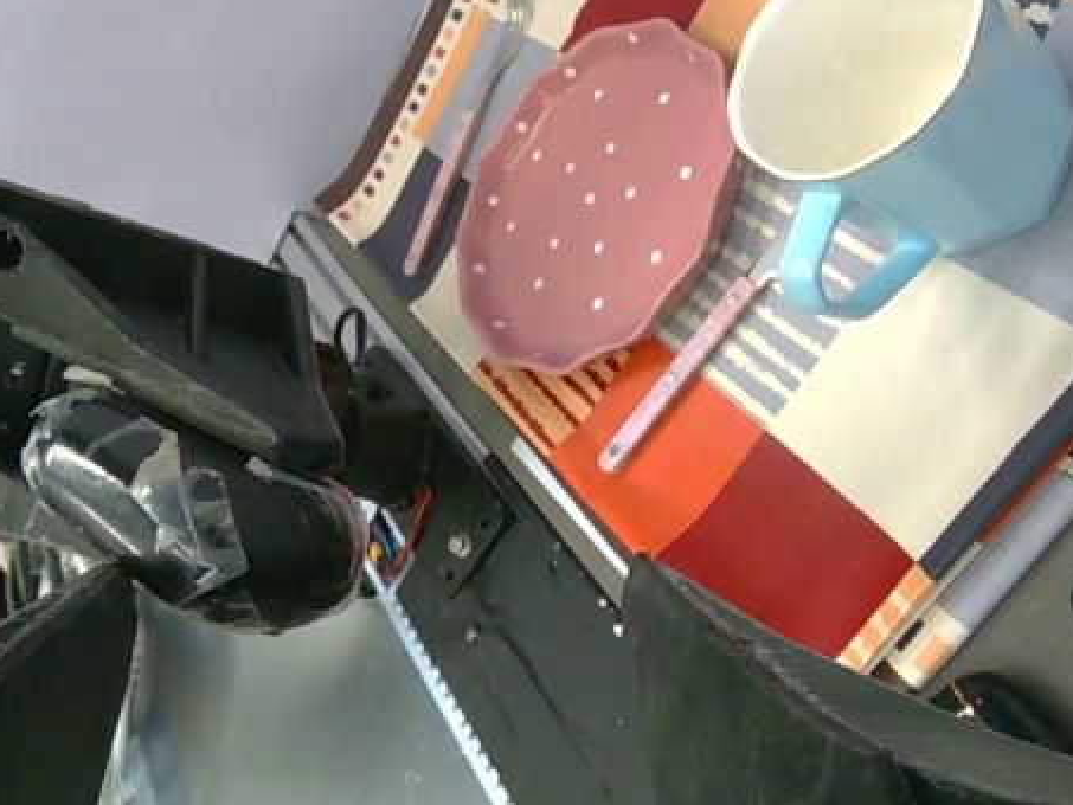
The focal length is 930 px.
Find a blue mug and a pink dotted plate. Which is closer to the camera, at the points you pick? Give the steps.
Blue mug: pixel (896, 91), depth ≈ 32.8 cm
Pink dotted plate: pixel (598, 211), depth ≈ 50.8 cm
Comparison: 32.8 < 50.8
Answer: blue mug
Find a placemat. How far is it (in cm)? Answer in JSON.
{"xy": [856, 481], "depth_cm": 37.5}
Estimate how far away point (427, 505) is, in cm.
58.2
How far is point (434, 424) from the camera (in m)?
0.589
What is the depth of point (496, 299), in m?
0.557
